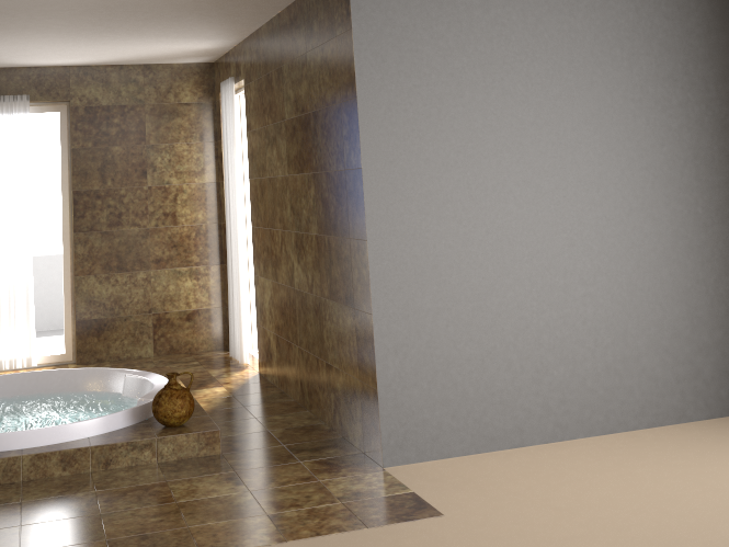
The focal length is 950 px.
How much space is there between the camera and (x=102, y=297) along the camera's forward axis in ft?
26.7

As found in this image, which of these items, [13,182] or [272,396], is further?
[13,182]

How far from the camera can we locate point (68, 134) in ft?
26.4

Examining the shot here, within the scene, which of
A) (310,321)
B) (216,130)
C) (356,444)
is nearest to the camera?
(356,444)

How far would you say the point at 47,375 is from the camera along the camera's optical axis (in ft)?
22.0

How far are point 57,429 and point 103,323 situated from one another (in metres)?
3.10

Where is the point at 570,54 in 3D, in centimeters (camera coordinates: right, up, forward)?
(113, 118, 515)

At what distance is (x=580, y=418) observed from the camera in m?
5.28

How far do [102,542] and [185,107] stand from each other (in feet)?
15.9

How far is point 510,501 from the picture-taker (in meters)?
4.39

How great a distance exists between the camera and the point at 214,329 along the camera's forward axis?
8474 mm

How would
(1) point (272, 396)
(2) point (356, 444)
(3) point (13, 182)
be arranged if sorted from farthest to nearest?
(3) point (13, 182), (1) point (272, 396), (2) point (356, 444)

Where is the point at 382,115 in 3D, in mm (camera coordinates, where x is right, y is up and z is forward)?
(95, 790, 4810)

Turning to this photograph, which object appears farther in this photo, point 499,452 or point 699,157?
point 699,157

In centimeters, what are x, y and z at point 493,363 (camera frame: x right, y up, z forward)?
(65, -43, 509)

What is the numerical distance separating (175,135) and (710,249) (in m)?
4.60

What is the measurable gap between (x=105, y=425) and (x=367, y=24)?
255 centimetres

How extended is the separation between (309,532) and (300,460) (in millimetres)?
988

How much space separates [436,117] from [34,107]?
4.43m

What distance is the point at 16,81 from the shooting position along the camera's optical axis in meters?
7.74

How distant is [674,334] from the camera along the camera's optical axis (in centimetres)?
544

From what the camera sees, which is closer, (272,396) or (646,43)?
(646,43)

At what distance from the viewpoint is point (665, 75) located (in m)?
5.35
